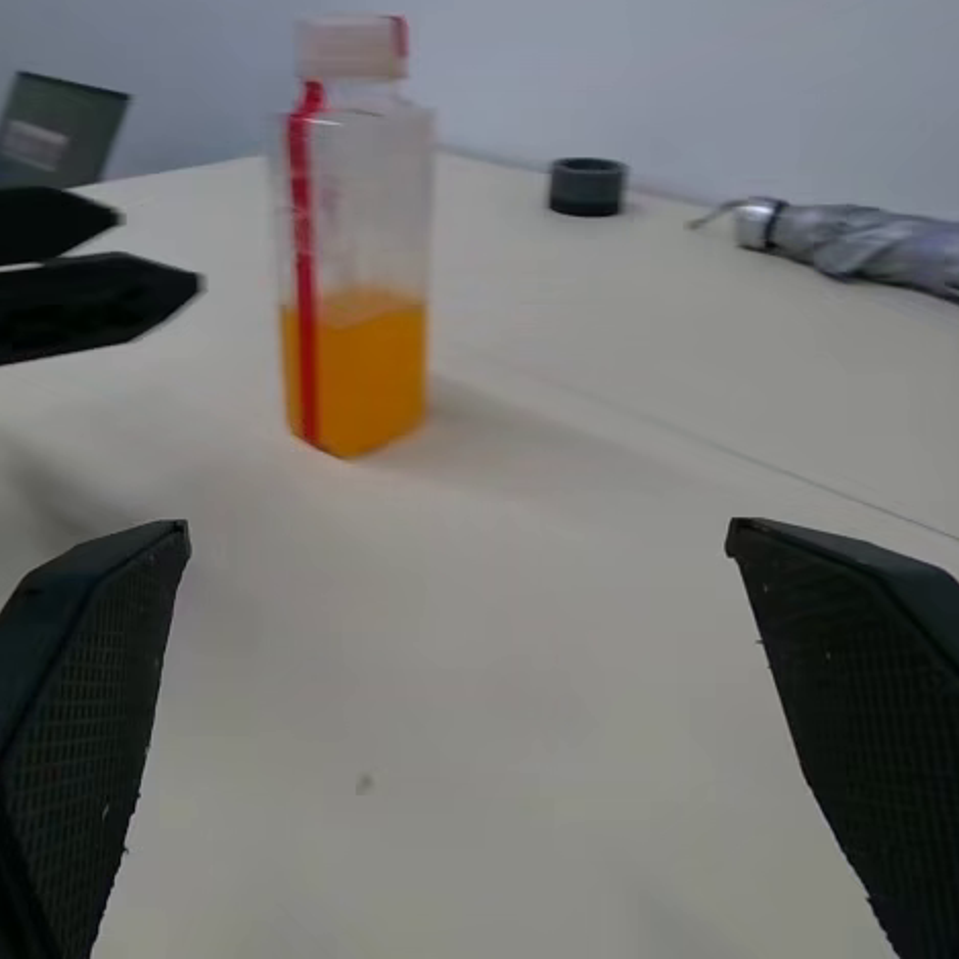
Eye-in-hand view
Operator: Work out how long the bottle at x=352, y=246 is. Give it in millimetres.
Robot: 167 mm
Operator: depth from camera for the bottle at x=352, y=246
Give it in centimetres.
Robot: 31.4 cm
